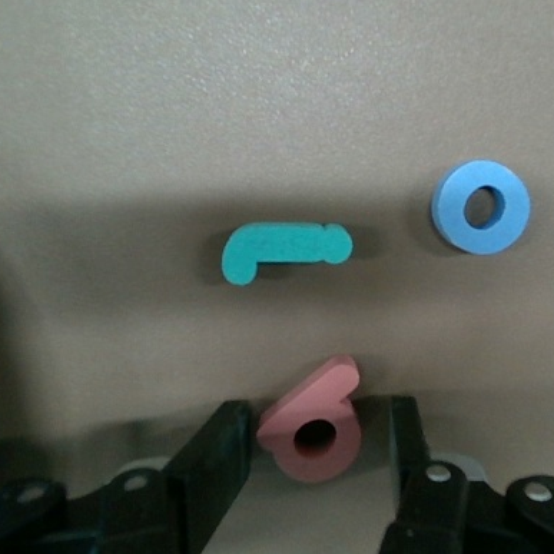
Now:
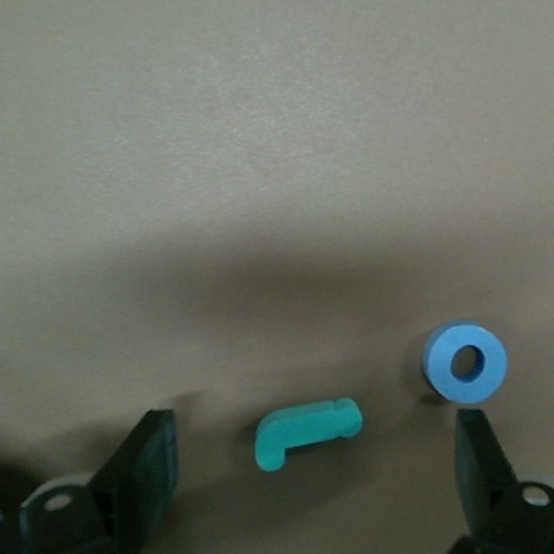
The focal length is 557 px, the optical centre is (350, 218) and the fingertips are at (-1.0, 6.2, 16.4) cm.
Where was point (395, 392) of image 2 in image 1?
[396, 230]
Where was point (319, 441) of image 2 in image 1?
[299, 261]
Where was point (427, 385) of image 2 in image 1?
[432, 229]
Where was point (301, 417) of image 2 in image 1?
[280, 233]
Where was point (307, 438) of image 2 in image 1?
[284, 256]
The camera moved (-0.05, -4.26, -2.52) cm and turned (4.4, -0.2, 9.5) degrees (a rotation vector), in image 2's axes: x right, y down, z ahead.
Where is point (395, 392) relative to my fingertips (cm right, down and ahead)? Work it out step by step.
In image 1: (396, 230)
Lens distortion: small
With the camera's turn undone = (396, 230) rotated by (-4.4, 0.2, -9.5) degrees = (403, 265)
Shift in y = 265 - 392 = -127 px
Pixels from centre = 265 - 218 = 47 px
Depth = (focal length · move down - pixels from centre · move ahead) / shift = (557 · (-4.26) - 47 · (-2.52)) / (-127) = (-2372.82 - (-118.44)) / (-127) = -2254.38 / (-127) = 17.8 cm
Right of the camera = (x - centre x) · depth / focal length = (395 - 350) · 17.8 / 557 = 1.4 cm
Down from the camera = (y - centre y) · depth / focal length = (392 - 218) · 17.8 / 557 = 5.6 cm
From the fingertips = (right, down, depth) - fingertips = (1.4, 5.6, 17.8) - (-1.0, 6.2, 16.4) = (2.4, -0.6, 1.4) cm
Would the fingertips close on that exact spot? maybe
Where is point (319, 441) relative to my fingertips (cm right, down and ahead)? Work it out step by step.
In image 1: (299, 261)
Lens distortion: small
With the camera's turn undone = (299, 261) rotated by (-4.4, 0.2, -9.5) degrees = (312, 312)
Shift in y = 312 - 441 = -129 px
Pixels from centre = 312 - 218 = 94 px
Depth = (focal length · move down - pixels from centre · move ahead) / shift = (557 · (-4.26) - 94 · (-2.52)) / (-129) = (-2372.82 - (-236.88)) / (-129) = -2135.94 / (-129) = 16.6 cm
Right of the camera = (x - centre x) · depth / focal length = (319 - 350) · 16.6 / 557 = -0.9 cm
Down from the camera = (y - centre y) · depth / focal length = (441 - 218) · 16.6 / 557 = 6.6 cm
From the fingertips = (right, down, depth) - fingertips = (-0.9, 6.6, 16.6) - (-1.0, 6.2, 16.4) = (0.1, 0.4, 0.2) cm
Would the fingertips close on that exact spot? yes
